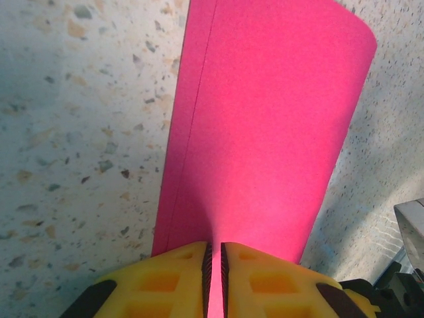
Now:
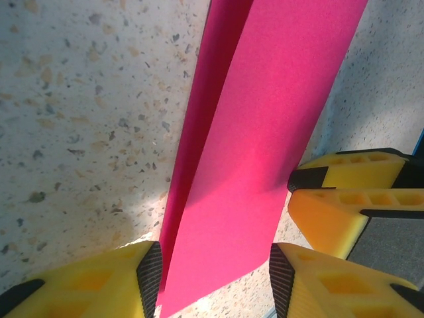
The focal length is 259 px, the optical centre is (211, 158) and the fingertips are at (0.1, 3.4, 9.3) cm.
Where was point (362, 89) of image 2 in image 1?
[365, 169]
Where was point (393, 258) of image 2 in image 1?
out of view
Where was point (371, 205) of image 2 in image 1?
out of view
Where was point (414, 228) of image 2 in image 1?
out of view
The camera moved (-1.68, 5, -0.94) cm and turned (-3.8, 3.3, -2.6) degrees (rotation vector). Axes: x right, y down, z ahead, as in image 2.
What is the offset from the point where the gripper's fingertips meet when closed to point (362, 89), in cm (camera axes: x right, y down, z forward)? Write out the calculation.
In image 1: (365, 169)
Lens distortion: small
With the camera's turn undone = (365, 169) rotated by (3.8, -3.3, 2.6) degrees = (345, 158)
Parallax in y = 158 − 89 = 69 px
Pixels from centre = 158 − 158 = 0 px
Depth = (focal length × move down − pixels from centre × move ahead) / parallax = (259 × 5 − 0 × (-0.94)) / 69 = (1295 − 0) / 69 = 1295 / 69 = 18.8 cm
Right of the camera = (x − centre x) × depth / focal length = (362 − 211) × 18.8 / 259 = 11.0 cm
Down from the camera = (y − centre y) × depth / focal length = (89 − 158) × 18.8 / 259 = -5.0 cm
From the fingertips = (right, down, depth) − fingertips = (11.0, -5.0, 18.8) − (0.1, 3.4, 9.3) = (10.9, -8.4, 9.5) cm
Between the fingers? no
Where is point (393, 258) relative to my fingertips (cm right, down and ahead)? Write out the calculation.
In image 1: out of view, so can't triangulate
Depth by eye ≈ 11.2 cm
Right of the camera ≈ 8.0 cm
Down from the camera ≈ 4.4 cm
From the fingertips = (right, down, depth) − fingertips = (8.0, 4.4, 11.2) − (0.1, 3.4, 9.3) = (7.9, 1.0, 1.9) cm
Between the fingers? no
